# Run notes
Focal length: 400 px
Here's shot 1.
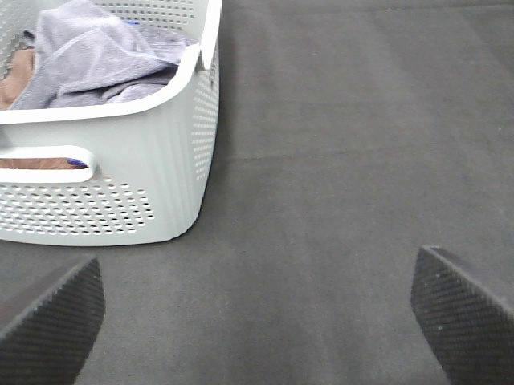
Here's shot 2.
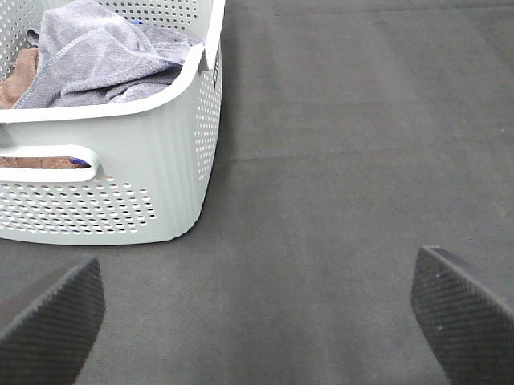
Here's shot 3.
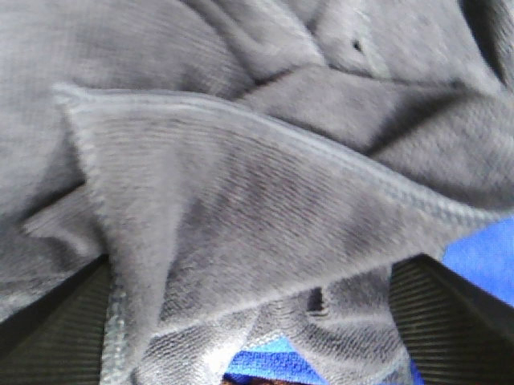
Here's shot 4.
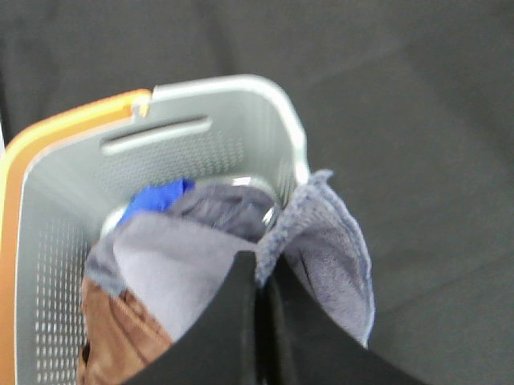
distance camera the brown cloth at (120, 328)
39.9 centimetres
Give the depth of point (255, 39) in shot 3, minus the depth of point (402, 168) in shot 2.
-35.3 centimetres
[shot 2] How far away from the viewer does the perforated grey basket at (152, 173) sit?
30.6 centimetres
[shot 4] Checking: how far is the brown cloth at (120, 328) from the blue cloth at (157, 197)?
14.3 centimetres
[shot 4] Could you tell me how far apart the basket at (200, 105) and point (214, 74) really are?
24.7 centimetres
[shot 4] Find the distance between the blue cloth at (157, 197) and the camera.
45.9 centimetres
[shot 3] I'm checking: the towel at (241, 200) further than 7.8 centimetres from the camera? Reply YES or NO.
YES
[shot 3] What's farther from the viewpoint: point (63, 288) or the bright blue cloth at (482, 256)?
the bright blue cloth at (482, 256)
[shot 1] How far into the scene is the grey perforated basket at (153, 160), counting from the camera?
29.6 centimetres
